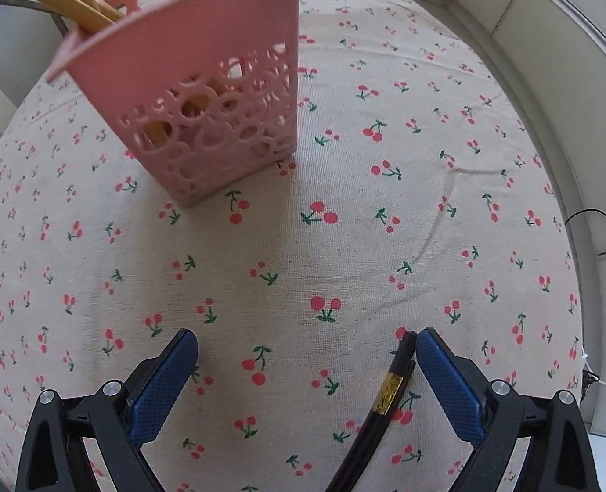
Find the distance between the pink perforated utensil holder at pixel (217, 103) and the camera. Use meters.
0.084 m.
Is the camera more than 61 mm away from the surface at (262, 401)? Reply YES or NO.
YES.
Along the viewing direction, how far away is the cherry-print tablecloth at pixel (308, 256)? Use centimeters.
Approximately 12.7 cm.
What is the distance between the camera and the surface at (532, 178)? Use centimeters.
14.7 cm, roughly.
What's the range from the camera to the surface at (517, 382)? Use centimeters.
About 11.0 cm.
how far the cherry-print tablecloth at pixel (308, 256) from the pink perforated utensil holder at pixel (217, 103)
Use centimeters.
7.8 cm or so.
